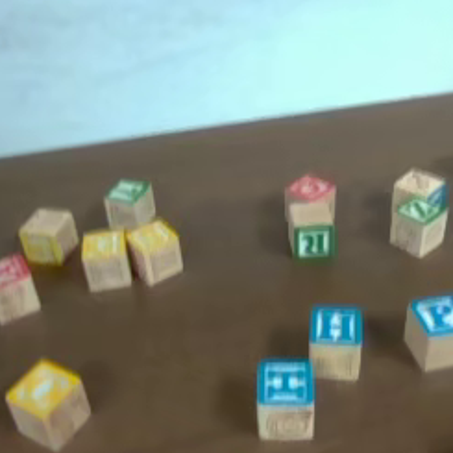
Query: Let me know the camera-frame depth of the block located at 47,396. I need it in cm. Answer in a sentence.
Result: The range from the camera to the block located at 47,396 is 32.5 cm.
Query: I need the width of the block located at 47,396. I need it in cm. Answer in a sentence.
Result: The width of the block located at 47,396 is 4.5 cm.
